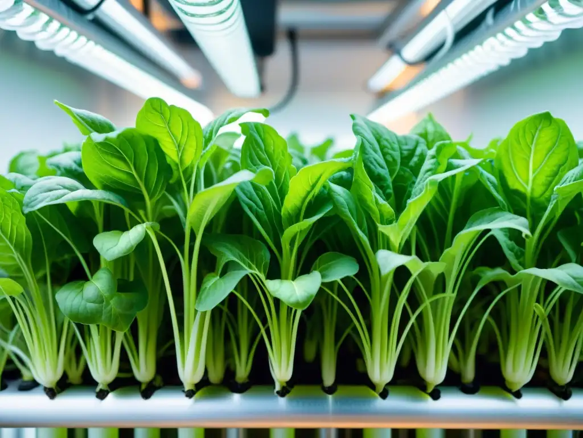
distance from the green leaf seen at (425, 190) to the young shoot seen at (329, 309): 0.128 m.
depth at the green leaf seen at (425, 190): 0.297 m.
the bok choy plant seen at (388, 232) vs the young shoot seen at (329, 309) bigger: The bok choy plant.
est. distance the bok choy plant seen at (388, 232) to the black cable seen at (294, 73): 0.796 m.
